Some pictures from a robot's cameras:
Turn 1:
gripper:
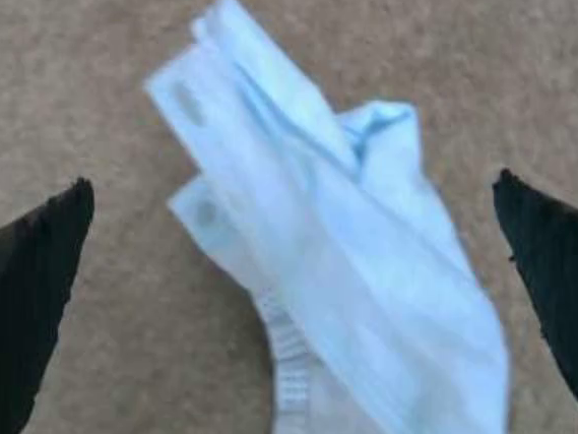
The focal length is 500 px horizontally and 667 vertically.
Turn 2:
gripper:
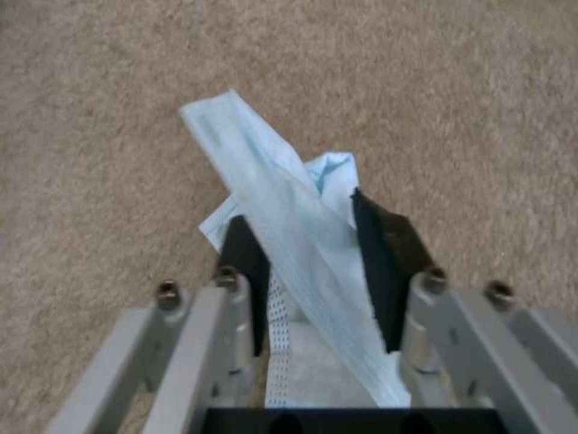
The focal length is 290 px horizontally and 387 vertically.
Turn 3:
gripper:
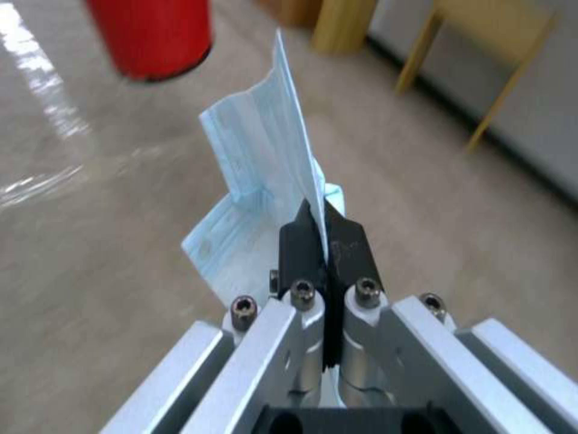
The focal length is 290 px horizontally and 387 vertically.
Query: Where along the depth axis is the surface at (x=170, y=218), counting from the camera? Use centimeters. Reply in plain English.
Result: 49.5 cm.
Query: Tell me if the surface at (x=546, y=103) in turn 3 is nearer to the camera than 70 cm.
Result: No.
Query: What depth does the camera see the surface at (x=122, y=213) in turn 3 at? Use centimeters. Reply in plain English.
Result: I'd say 47.0 cm.
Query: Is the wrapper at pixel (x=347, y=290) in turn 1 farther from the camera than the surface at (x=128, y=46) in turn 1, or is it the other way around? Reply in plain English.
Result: Probably the surface at (x=128, y=46) in turn 1.
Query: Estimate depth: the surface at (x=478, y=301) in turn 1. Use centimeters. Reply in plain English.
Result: 13.7 cm from the camera.
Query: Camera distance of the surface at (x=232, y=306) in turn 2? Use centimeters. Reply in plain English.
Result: I'd say 7.9 cm.
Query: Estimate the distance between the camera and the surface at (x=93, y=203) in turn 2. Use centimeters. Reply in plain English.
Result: I'd say 15.1 cm.
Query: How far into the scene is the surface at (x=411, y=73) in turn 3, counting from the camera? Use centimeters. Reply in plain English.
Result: Approximately 127.5 cm.
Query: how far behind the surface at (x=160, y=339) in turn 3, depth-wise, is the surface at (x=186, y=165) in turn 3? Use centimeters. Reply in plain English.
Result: 20.5 cm, approximately.
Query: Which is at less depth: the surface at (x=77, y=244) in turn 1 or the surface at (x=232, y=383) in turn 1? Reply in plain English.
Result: The surface at (x=77, y=244) in turn 1 is in front.
